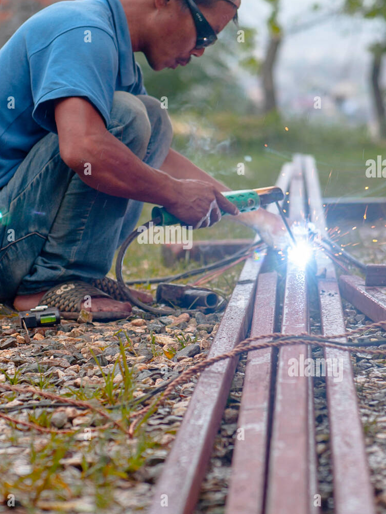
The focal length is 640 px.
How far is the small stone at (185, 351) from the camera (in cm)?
198.4
